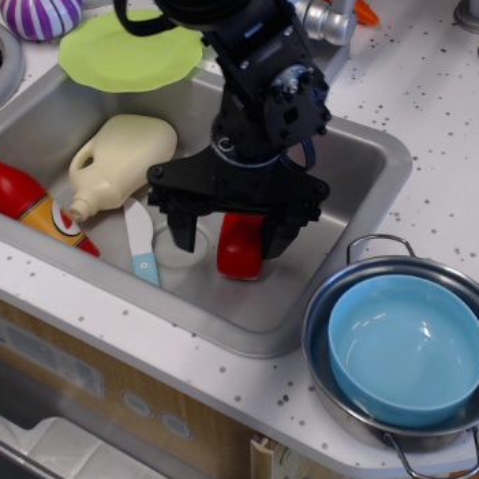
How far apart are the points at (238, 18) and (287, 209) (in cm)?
17.7
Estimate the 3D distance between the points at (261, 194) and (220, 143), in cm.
4.7
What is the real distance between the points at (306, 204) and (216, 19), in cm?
19.7
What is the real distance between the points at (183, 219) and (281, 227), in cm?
5.7
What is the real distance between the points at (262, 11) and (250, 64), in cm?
2.4
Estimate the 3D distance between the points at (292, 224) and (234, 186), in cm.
4.8
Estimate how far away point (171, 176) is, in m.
0.459
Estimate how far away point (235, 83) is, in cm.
39.8
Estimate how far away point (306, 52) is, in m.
0.362
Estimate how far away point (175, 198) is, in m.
0.468
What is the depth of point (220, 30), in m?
0.319
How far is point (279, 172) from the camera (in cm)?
46.9
